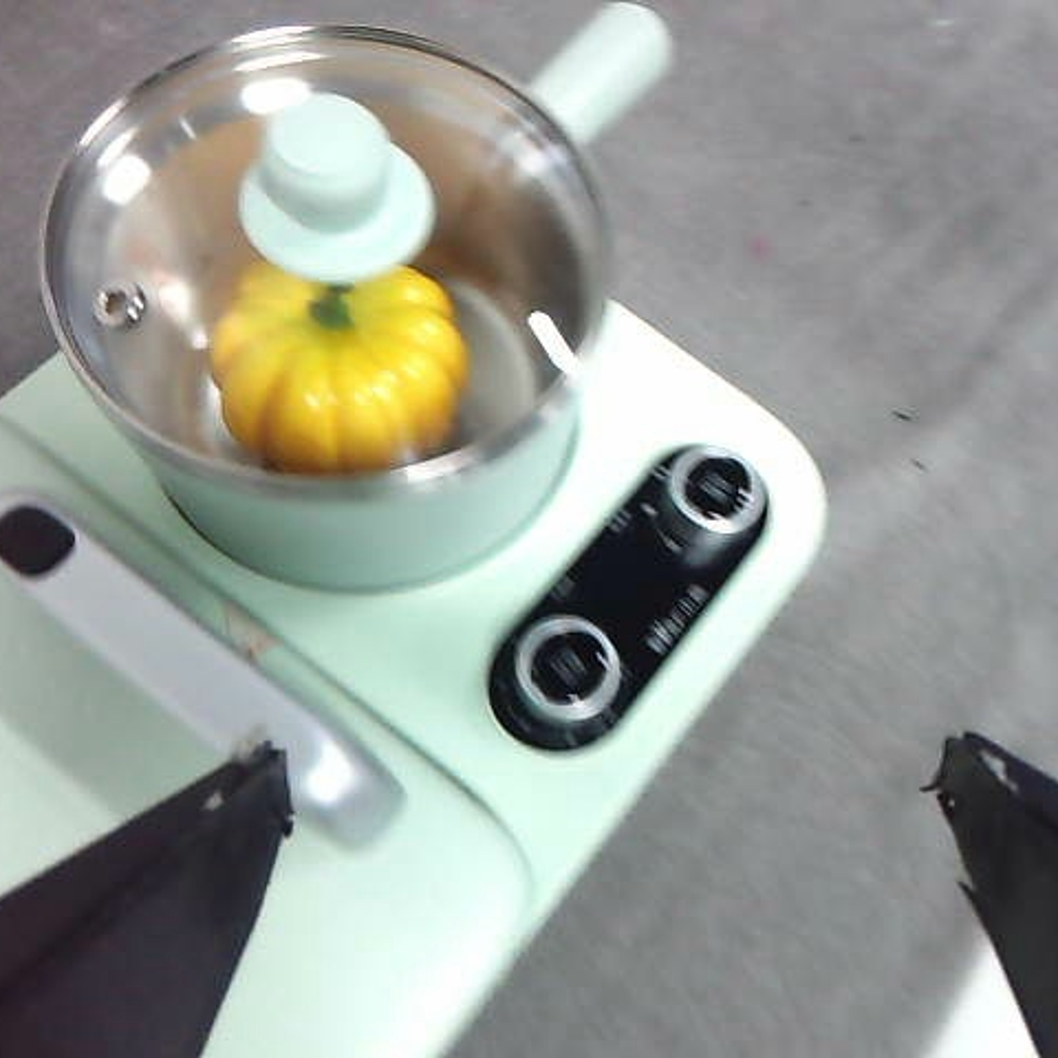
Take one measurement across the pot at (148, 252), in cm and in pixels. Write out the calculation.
Real size ≈ 15.2 cm
Edges: (53, 327), (607, 288)
Size in the image = √((607 - 53)² + (327 - 288)²) = 555 px
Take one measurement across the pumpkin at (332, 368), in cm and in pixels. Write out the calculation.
Real size ≈ 7.6 cm
Edges: (212, 365), (465, 373)
Size in the image = √((465 - 212)² + (373 - 365)²) = 253 px
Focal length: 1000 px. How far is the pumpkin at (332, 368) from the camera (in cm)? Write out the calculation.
Depth = focal length · real size / size in the image = 1000 · 7.6 / 253 = 30.0 cm
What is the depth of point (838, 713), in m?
0.405
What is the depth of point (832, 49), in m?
0.535
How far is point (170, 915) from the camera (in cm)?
9.6
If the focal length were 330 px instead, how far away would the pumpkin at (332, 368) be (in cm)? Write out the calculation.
Depth = focal length · real size / size in the image = 330 · 7.6 / 253 = 9.9 cm
